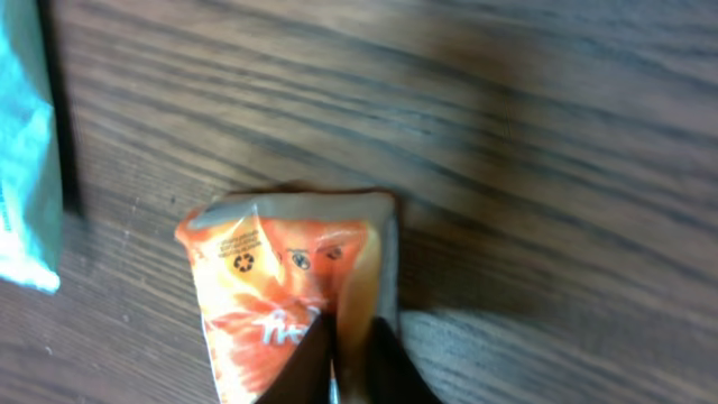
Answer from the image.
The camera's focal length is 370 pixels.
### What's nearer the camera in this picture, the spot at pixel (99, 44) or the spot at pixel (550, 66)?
spot at pixel (550, 66)

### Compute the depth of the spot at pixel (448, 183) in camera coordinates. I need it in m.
0.090

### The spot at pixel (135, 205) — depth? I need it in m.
0.120

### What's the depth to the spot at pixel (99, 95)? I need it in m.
0.111

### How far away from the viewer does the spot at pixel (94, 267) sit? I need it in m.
0.135

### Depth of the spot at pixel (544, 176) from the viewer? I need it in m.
0.083

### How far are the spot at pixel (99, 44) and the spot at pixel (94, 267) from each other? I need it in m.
0.080

